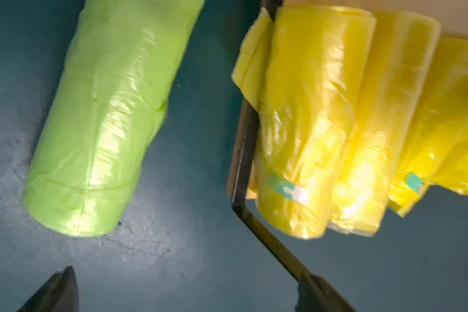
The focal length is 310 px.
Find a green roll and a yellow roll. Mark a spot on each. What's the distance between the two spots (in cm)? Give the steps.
Green roll: at (142, 7), depth ≈ 13.5 cm
Yellow roll: at (320, 43), depth ≈ 16.1 cm
Gap across the image ≈ 8.9 cm
Depth gap = 16.1 − 13.5 = 2.6 cm
Total distance = √(gap across the image² + depth gap²) = √(8.9² + 2.6²) = 9.3 cm
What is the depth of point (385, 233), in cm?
34.7
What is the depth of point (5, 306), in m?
0.202
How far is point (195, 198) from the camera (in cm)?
23.5
